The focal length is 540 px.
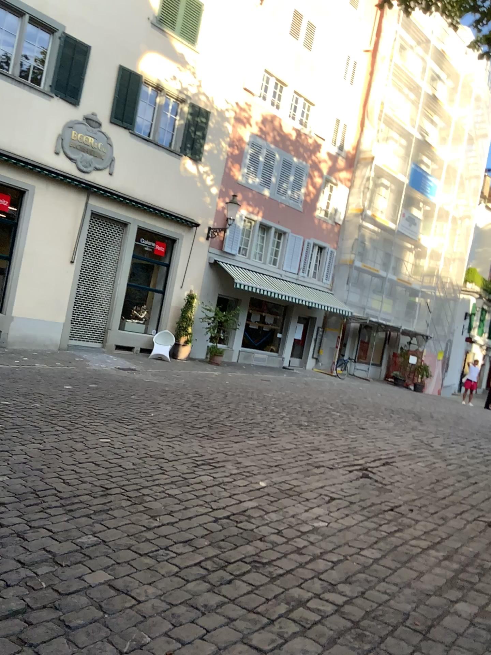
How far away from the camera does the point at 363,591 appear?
282cm

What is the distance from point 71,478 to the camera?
13.8 ft

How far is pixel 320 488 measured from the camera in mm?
4703

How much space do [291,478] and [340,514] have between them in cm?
93

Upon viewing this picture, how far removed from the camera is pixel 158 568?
9.40ft

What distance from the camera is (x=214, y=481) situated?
460 centimetres

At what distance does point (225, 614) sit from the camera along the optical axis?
97.1 inches

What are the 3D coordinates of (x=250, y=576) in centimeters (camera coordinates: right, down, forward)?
(3, 135, 288)

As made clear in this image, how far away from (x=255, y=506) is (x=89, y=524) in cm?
128

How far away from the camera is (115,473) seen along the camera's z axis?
4.49 metres

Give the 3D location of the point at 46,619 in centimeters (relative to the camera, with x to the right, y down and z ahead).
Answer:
(-84, 126, 229)

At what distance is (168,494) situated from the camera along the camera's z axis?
4125 mm

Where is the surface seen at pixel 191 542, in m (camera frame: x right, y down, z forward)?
(-0.32, 1.33, 3.26)

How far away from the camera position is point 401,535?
3.71 m
